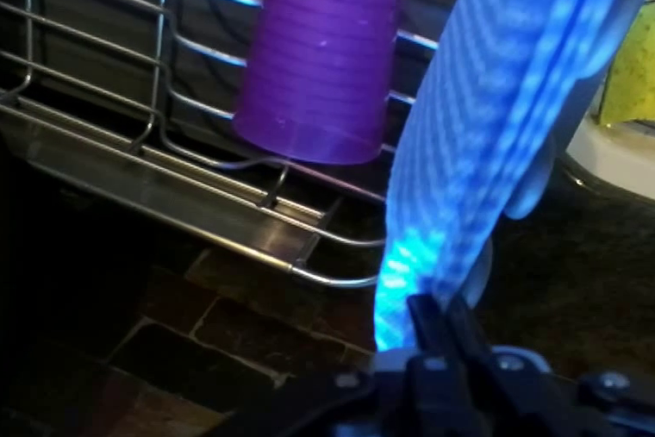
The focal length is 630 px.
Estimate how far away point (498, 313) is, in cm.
44.9
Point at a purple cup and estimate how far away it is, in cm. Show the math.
Location: (315, 92)
Edge pixels: (251, 46), (391, 66)
Size in pixels = √((391 − 251)² + (66 − 46)²) = 141 px
Actual size ≈ 6.4 cm
Distance from the camera = focal length × actual size / size in pixels = 630 × 6.4 / 141 = 28.6 cm
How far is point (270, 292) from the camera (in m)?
0.464
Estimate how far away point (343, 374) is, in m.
0.121
